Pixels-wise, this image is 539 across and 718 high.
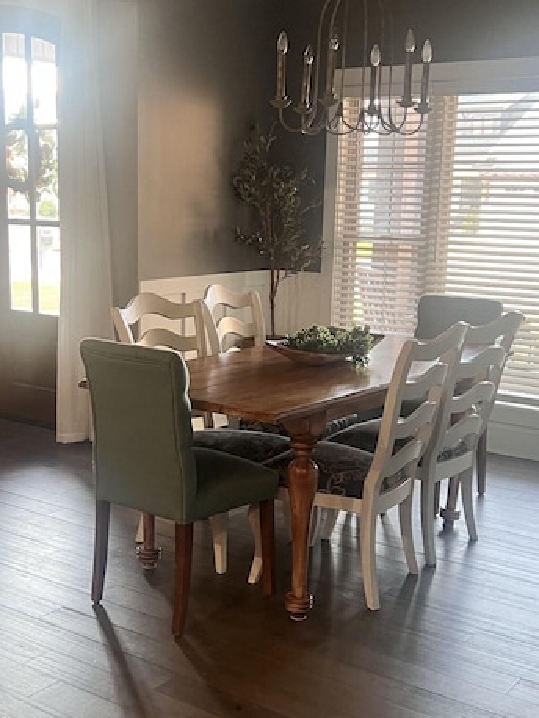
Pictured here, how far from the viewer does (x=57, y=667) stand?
3163 mm

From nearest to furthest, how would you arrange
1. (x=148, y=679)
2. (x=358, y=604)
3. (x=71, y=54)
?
(x=148, y=679) < (x=358, y=604) < (x=71, y=54)

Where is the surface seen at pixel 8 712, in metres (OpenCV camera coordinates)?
(-0.76, 1.03, 2.89)

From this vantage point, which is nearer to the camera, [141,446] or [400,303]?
[141,446]

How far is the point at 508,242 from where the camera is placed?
18.9 feet

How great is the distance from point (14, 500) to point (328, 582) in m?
1.72

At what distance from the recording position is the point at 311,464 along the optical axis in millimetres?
3571

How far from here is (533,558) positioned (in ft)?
13.8

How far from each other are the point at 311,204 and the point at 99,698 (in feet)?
13.1

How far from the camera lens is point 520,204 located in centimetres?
571

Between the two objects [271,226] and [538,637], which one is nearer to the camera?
[538,637]

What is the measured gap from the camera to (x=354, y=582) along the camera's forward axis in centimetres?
395

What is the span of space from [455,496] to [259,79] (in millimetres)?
3005

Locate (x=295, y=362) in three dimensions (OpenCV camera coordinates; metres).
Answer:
(0.11, 0.02, 4.19)

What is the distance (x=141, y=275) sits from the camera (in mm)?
5612

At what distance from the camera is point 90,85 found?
551 centimetres

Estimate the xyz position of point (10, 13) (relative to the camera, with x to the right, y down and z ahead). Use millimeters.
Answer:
(-1535, -2039, 6019)

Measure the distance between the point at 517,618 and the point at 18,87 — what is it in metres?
4.30

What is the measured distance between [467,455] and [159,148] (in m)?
2.50

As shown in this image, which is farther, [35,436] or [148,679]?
[35,436]

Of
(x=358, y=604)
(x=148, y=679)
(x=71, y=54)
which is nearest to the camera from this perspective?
(x=148, y=679)

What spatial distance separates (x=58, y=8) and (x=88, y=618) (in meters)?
3.59

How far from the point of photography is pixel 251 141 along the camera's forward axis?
6.23 m
